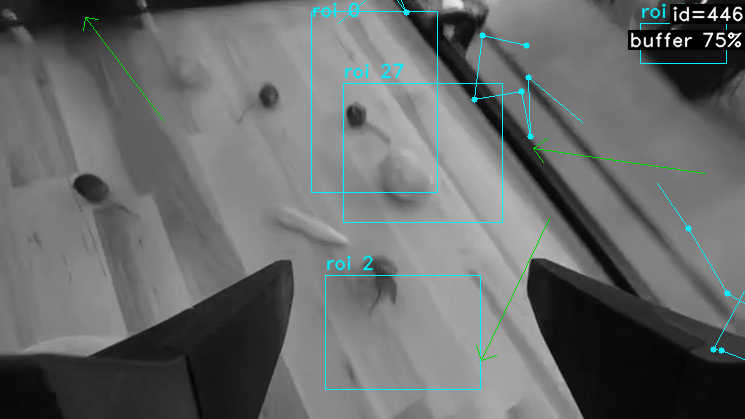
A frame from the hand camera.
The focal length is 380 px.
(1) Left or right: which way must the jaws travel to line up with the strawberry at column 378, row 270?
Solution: Left.
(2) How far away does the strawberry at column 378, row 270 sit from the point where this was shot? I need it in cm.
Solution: 30.3 cm.
